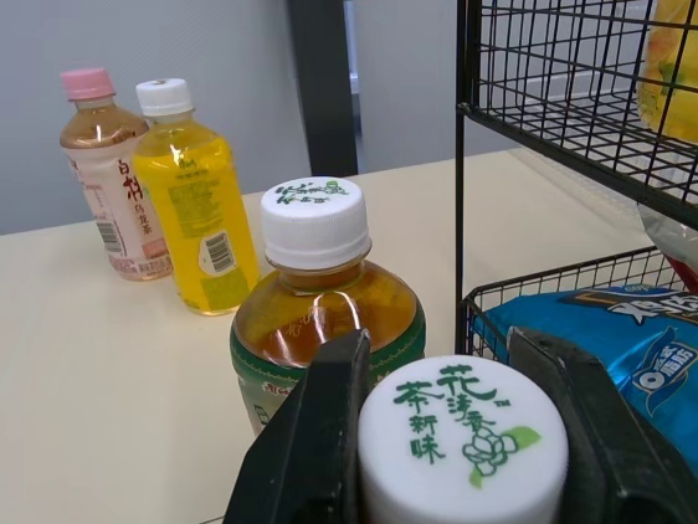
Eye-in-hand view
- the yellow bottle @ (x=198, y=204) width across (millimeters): 53
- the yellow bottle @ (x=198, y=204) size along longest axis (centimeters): 15.4
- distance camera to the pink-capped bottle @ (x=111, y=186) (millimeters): 348
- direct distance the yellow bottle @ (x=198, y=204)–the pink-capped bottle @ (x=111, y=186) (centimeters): 9.7
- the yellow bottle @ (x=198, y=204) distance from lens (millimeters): 302
